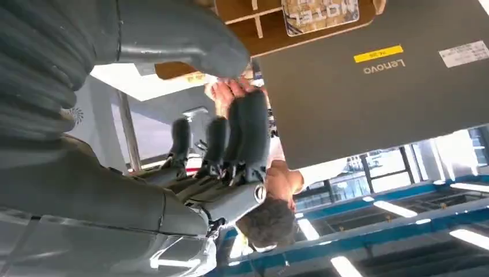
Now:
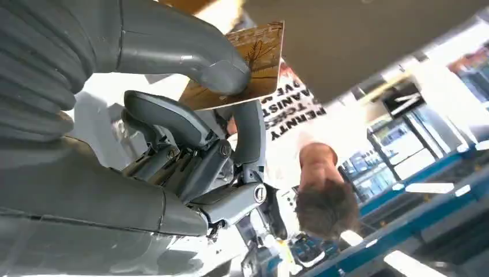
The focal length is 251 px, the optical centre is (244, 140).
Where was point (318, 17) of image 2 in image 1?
[318, 71]
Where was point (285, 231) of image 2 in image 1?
hidden
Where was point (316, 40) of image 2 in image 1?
[307, 96]
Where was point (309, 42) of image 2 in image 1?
[300, 97]
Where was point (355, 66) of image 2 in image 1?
[332, 139]
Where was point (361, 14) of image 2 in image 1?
[359, 84]
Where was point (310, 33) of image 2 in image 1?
[304, 87]
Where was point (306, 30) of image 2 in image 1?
[302, 82]
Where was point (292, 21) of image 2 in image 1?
[292, 66]
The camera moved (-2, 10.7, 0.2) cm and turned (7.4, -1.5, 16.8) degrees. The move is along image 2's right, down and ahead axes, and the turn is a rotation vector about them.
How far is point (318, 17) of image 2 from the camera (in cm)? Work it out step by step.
In image 1: (318, 71)
Lens distortion: small
Corrected for the turn = (318, 71) rotated by (-7.4, 1.5, -16.8) degrees = (305, 85)
Parallax in y = 85 - 17 = 68 px
Pixels from centre = 85 - 140 = -55 px
Depth = (focal length · move down - pixels from centre · move ahead) / parallax = (251 · 10.7 - (-55) · 0.2) / 68 = (2685.7 - (-11)) / 68 = 2696.7 / 68 = 39.7 cm
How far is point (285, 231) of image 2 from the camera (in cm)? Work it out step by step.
In image 1: hidden, so can't triangulate
Estimated depth ≈ 188.2 cm
